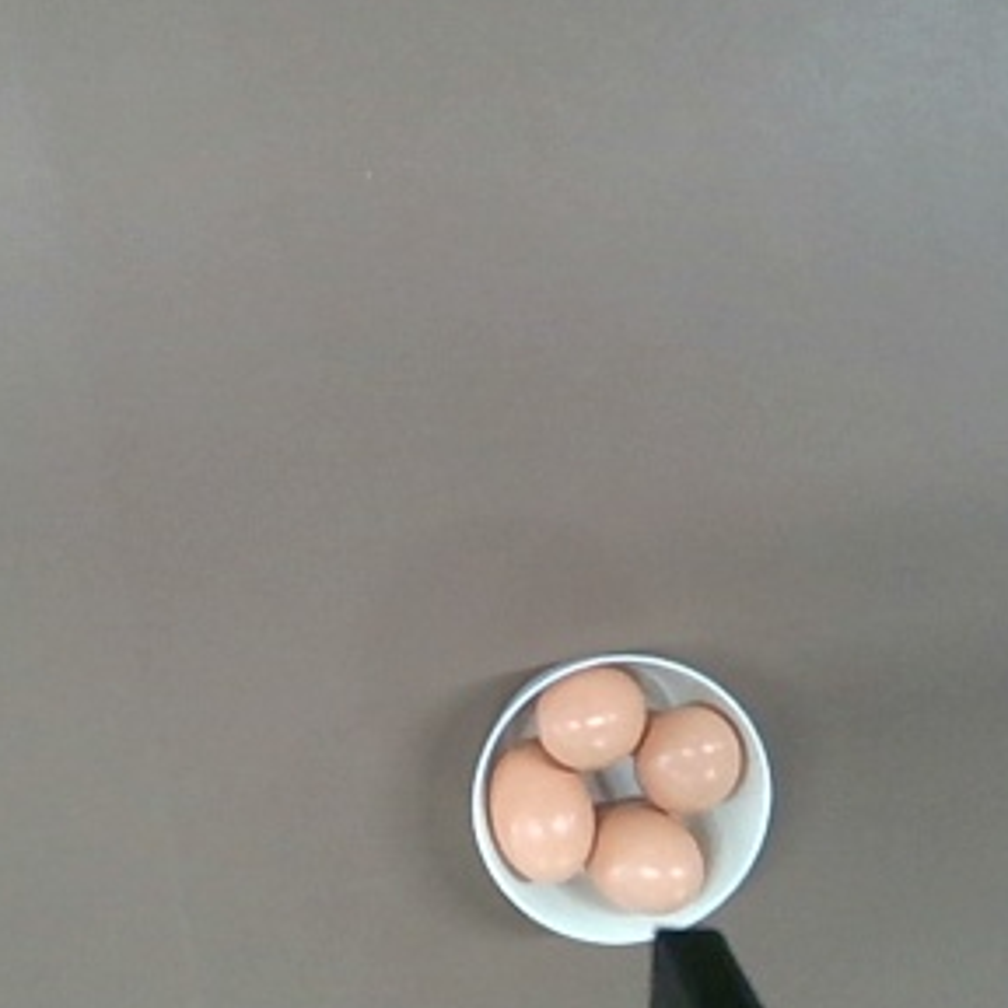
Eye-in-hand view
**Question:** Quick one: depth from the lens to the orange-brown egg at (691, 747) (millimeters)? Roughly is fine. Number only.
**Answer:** 535

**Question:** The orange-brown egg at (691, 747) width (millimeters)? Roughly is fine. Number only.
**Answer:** 43

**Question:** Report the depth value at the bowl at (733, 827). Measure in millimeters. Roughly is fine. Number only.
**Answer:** 548

